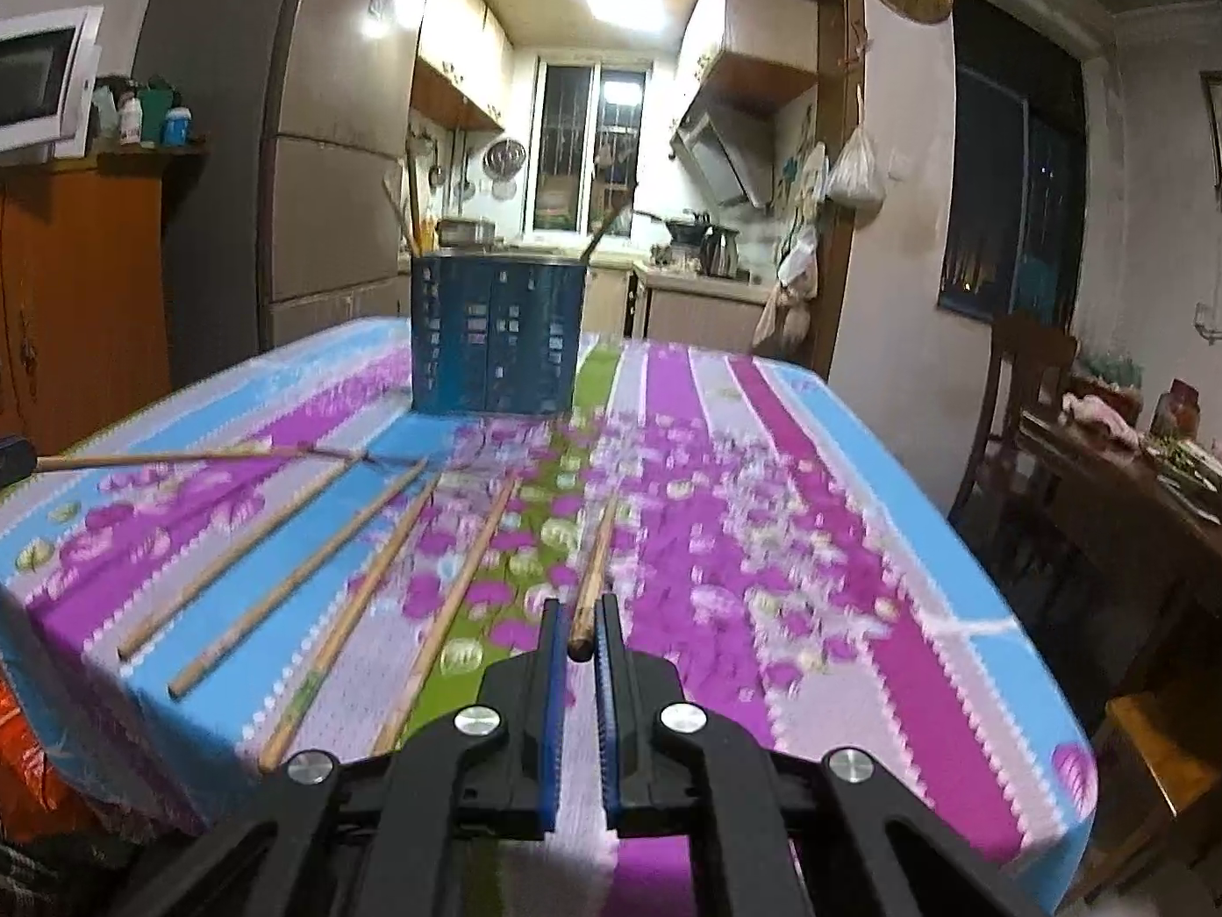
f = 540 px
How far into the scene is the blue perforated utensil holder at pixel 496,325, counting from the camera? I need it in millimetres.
Around 433 millimetres.
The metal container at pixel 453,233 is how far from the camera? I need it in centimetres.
Around 292.3 centimetres.
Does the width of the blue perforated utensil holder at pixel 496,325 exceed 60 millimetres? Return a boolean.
True
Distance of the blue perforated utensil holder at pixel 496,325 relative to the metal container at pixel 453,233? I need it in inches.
Around 115.6 inches.
